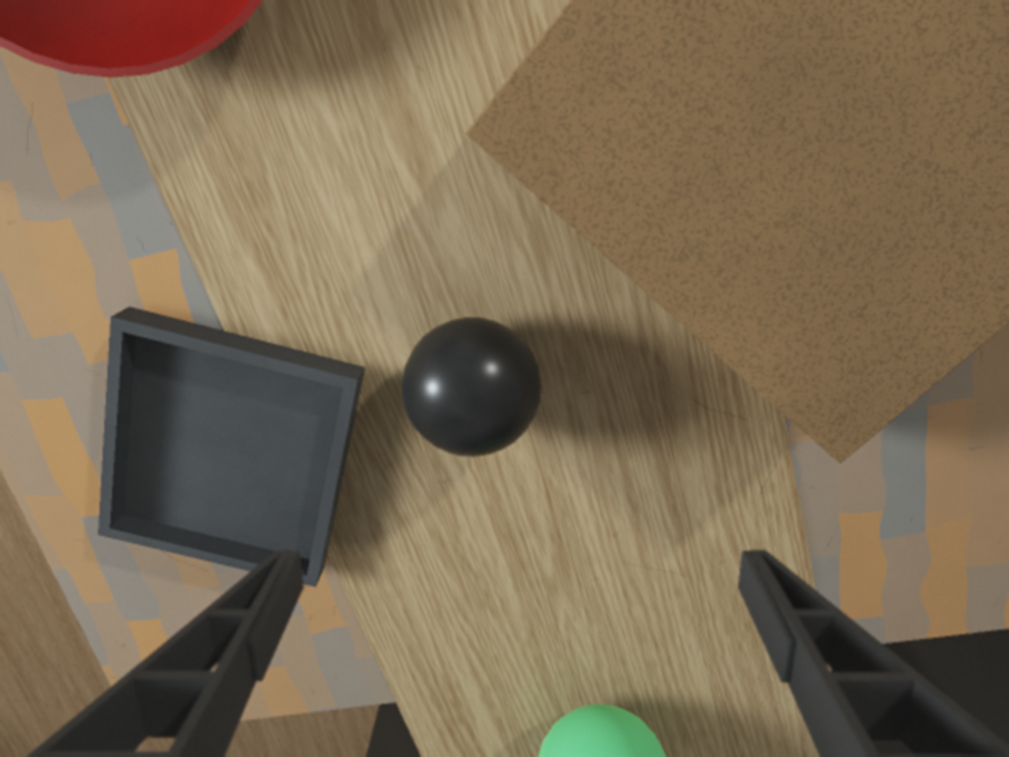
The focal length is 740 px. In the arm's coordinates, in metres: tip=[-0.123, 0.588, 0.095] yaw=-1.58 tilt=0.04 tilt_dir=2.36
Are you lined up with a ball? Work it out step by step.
Ball: at (472, 387)
Where the gripper would land: (528, 358)
Error right in the image ≈ -0.020 m
Error up in the image ≈ -0.004 m
Image right, in the arm's axes = (cos(yaw), sin(yaw)) = (cos(-1.58), sin(-1.58)) = (-0.009, -1.000)
Image up, in the arm's axes = (-sin(yaw), cos(yaw)) = (1.000, -0.009)
Move = error right × image right + error up × image up = -0.020 × (-0.009, -1.000) + (-0.004) × (1.000, -0.009) = (-0.004, 0.020) m
New position = tip + move = (-0.123, 0.588) + (-0.004, 0.020) = (-0.127, 0.608) m
Distance to move = √((-0.004)² + 0.020²) = 0.02040 m
Lined up (within 0.02 m)? 0.02040 ≥ 0.02, so no
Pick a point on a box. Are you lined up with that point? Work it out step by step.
Box: at (784, 182)
Where the gripper would land: (528, 358)
Error right in the image ≈ 0.086 m
Error up in the image ≈ 0.068 m
Image right, in the arm's axes = (cos(yaw), sin(yaw)) = (cos(-1.58), sin(-1.58)) = (-0.009, -1.000)
Image up, in the arm's axes = (-sin(yaw), cos(yaw)) = (1.000, -0.009)
Move = error right × image right + error up × image up = 0.086 × (-0.009, -1.000) + 0.068 × (1.000, -0.009) = (0.067, -0.087) m
New position = tip + move = (-0.123, 0.588) + (0.067, -0.087) = (-0.056, 0.501) m
Distance to move = √(0.067² + (-0.087)²) = 0.110 m
Lined up (within 0.02 m)? 0.110 ≥ 0.02, so no
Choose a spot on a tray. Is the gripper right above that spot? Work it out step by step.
Tray: at (223, 442)
Where the gripper would land: (528, 358)
Error right in the image ≈ -0.143 m
Error up in the image ≈ -0.053 m
Image right, in the arm's axes = (cos(yaw), sin(yaw)) = (cos(-1.58), sin(-1.58)) = (-0.009, -1.000)
Image up, in the arm's axes = (-sin(yaw), cos(yaw)) = (1.000, -0.009)
Move = error right × image right + error up × image up = -0.143 × (-0.009, -1.000) + (-0.053) × (1.000, -0.009) = (-0.052, 0.143) m
New position = tip + move = (-0.123, 0.588) + (-0.052, 0.143) = (-0.175, 0.731) m
Distance to move = √((-0.052)² + 0.143²) = 0.152 m
Lined up (within 0.02 m)? 0.152 ≥ 0.02, so no
